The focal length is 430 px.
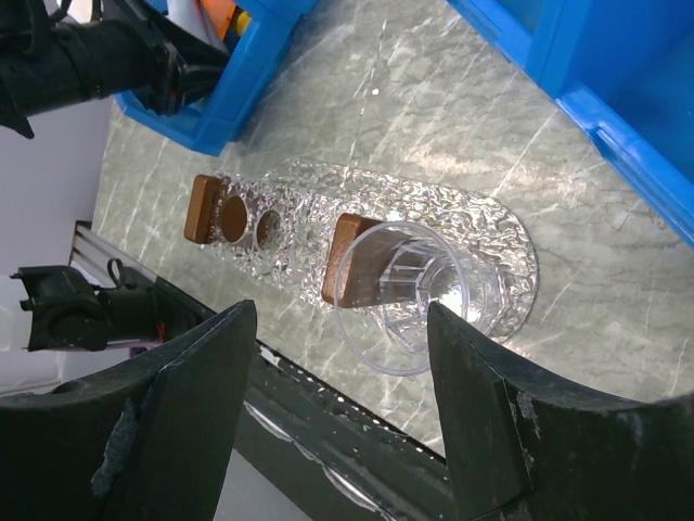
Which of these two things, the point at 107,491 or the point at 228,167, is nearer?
the point at 107,491

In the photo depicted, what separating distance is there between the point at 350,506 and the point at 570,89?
0.343 m

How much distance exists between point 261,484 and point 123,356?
0.315 metres

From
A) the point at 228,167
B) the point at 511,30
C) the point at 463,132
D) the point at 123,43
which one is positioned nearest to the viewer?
the point at 511,30

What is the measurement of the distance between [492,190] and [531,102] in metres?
0.062

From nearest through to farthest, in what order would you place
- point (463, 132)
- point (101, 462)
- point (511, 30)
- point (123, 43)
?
1. point (101, 462)
2. point (511, 30)
3. point (463, 132)
4. point (123, 43)

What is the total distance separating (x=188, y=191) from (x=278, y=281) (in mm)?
201

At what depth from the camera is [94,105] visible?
0.683 meters

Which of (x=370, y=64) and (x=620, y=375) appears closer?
(x=620, y=375)

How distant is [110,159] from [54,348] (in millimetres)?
338

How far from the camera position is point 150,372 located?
3.26 inches

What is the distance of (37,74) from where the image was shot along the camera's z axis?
31.6cm

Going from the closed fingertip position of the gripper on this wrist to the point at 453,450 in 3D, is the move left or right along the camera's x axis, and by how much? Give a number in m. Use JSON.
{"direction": "right", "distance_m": 0.030}

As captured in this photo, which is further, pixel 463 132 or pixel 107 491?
pixel 463 132

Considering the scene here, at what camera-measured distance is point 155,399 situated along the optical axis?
7.6 centimetres

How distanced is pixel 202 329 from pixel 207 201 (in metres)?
0.281

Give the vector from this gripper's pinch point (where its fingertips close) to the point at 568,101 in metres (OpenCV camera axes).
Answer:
(0.115, -0.099, 0.068)

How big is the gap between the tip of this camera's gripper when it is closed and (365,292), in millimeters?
132

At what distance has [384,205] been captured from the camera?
349 mm

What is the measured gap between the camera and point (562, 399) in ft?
0.212

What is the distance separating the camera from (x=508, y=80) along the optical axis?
0.962ft

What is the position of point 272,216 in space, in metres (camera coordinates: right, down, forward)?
(-0.078, -0.039, 0.403)

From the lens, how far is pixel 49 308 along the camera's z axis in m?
0.422

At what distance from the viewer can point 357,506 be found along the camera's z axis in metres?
0.350

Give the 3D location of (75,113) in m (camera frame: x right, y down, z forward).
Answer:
(-0.442, -0.229, 0.667)

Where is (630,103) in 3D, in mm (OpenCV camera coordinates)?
(161, -90, 247)

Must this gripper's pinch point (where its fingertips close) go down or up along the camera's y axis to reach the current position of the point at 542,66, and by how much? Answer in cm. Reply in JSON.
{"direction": "up", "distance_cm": 11.7}
